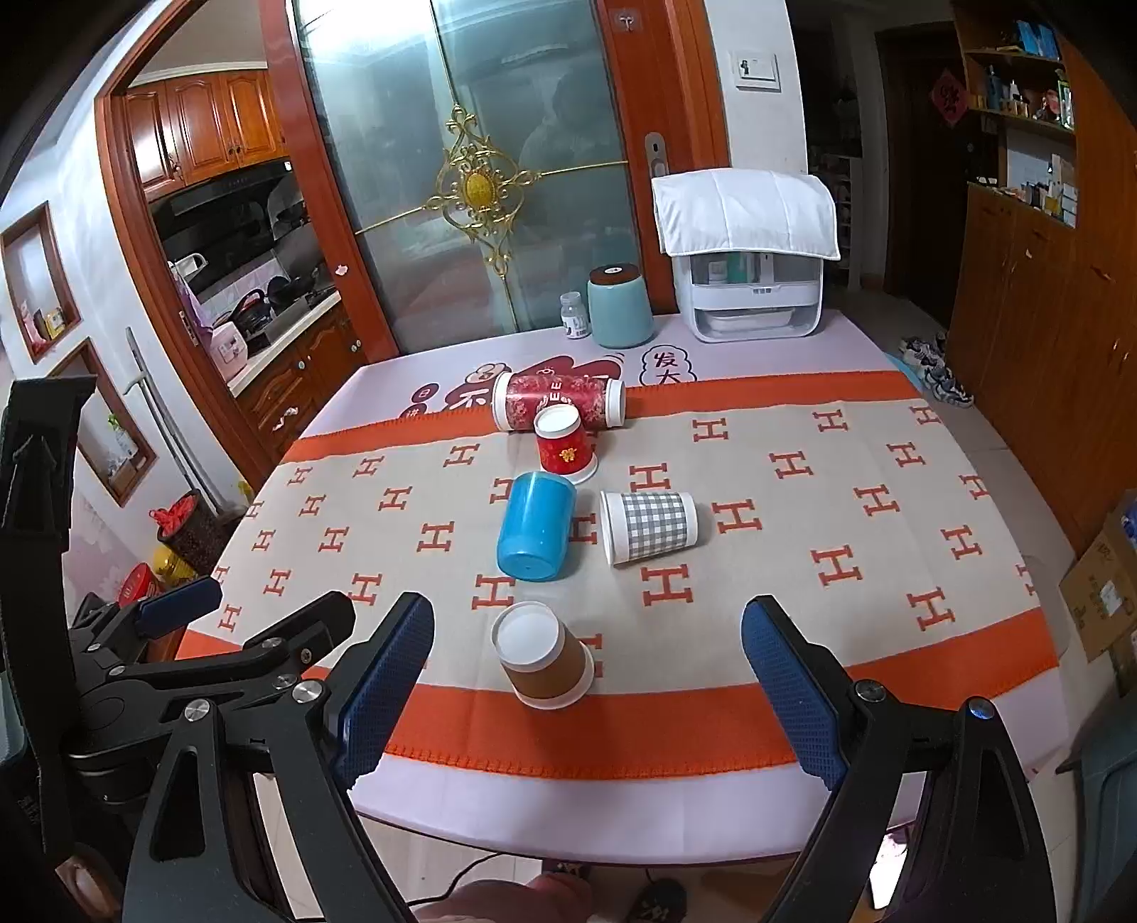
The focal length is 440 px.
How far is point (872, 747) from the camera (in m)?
0.063
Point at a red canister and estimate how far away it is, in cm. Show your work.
Position in the image: (562, 444)
Opposite edges: (548, 406), (576, 483)
Span in the image = √((576 - 548)² + (483 - 406)²) = 82 px
Physical span ≈ 10.6 cm
Depth = focal length × physical span / span in the image = 440 × 10.6 / 82 = 56.9 cm
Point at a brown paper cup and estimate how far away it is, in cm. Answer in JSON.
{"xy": [546, 664], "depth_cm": 32.0}
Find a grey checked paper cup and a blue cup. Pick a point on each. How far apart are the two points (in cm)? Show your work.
Grey checked paper cup: pixel (645, 524), depth ≈ 42.6 cm
Blue cup: pixel (539, 514), depth ≈ 46.2 cm
Offset in the image plane ≈ 10.8 cm
Depth offset = 46.2 - 42.6 = 3.6 cm
Distance = √(offset in the image plane² + depth offset²) = √(10.8² + 3.6²) = 11.4 cm
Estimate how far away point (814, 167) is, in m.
2.306
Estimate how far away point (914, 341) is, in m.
1.953
